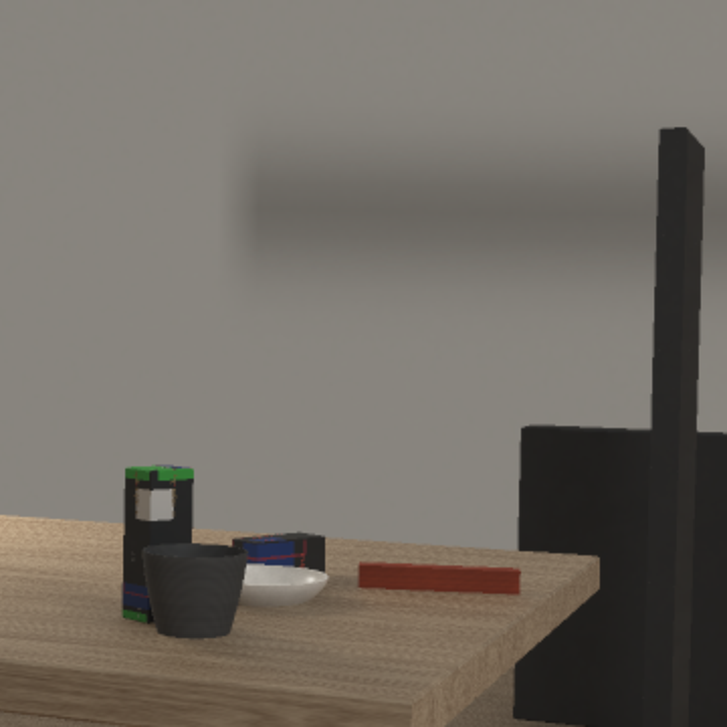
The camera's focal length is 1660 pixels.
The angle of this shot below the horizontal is 1°.
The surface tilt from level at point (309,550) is 89°.
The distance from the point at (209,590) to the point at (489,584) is 28.4 cm.
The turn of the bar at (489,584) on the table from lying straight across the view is 3°.
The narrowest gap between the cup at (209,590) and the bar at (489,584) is 18.8 cm.
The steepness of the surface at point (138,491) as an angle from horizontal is 90°.
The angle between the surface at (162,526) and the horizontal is 90°.
